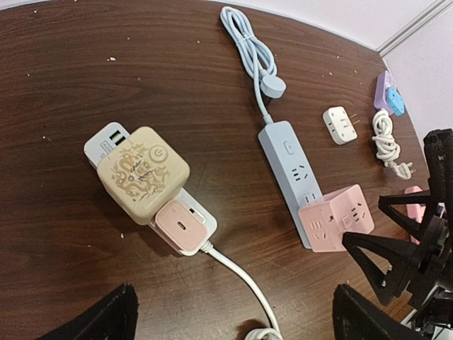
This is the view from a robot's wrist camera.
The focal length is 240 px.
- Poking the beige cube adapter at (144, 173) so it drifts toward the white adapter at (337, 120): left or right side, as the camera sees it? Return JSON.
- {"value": "left"}
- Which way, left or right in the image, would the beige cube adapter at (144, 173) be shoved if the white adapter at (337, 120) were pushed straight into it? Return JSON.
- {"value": "left"}
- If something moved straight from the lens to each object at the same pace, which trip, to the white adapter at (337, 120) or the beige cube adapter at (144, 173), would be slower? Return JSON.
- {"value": "the white adapter"}
